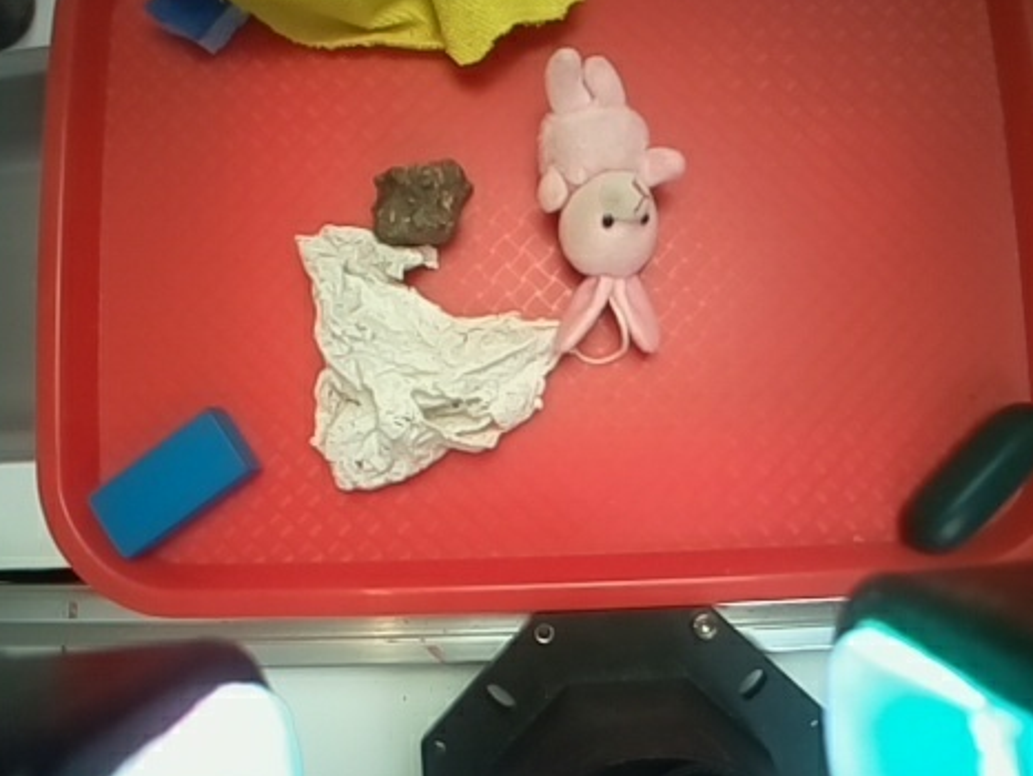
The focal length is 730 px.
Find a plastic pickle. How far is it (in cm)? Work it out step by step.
Location: (976, 477)
Edge pixels: (952, 455), (1005, 504)
Size in the image = sqrt((1005 - 952)**2 + (504 - 455)**2) = 72 px
Actual size ~ 2.8 cm
Distance from the camera = focal length * actual size / size in the image = 730 * 2.8 / 72 = 28.4 cm
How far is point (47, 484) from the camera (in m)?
0.28
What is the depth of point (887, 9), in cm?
30.9
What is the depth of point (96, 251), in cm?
29.6
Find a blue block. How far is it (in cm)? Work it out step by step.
Location: (174, 484)
Edge pixels: (150, 451), (197, 516)
Size in the image = sqrt((197 - 150)**2 + (516 - 451)**2) = 80 px
Actual size ~ 3.2 cm
Distance from the camera = focal length * actual size / size in the image = 730 * 3.2 / 80 = 29.2 cm
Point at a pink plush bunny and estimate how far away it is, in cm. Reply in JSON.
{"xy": [606, 194], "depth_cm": 26.3}
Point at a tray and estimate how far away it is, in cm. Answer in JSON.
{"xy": [564, 588], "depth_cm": 27.7}
